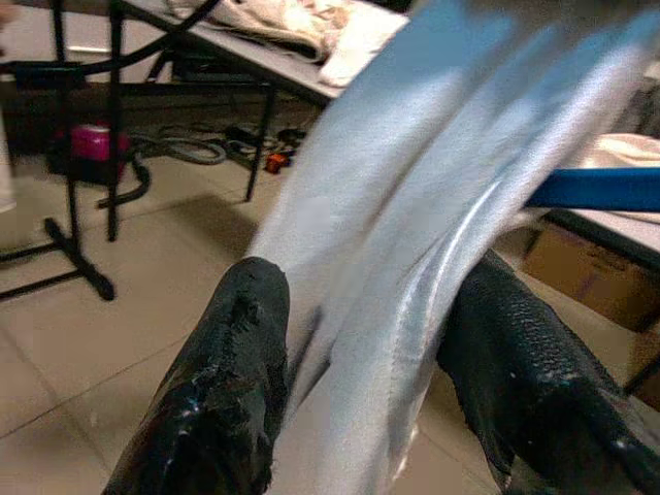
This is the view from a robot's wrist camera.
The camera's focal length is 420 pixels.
Prompt: Checking: how far is the point at (x=446, y=292) from my camera right now?
Response: 7.3 centimetres

Prompt: What's the z-distance of the point at (x=436, y=311) from the camera?
Response: 7.3 centimetres

Prompt: Which is nearer to the camera, would you say: the point at (x=336, y=72) or the point at (x=7, y=349)?
Response: The point at (x=336, y=72)

Prompt: how far away is the point at (x=275, y=332) from the camera in this shot
Response: 7.4 centimetres

Prompt: How far is the point at (x=446, y=292) away from the point at (x=7, y=349)?
Response: 112.7 centimetres

Prompt: i need the depth for the point at (x=65, y=425)
Response: 82.3 centimetres

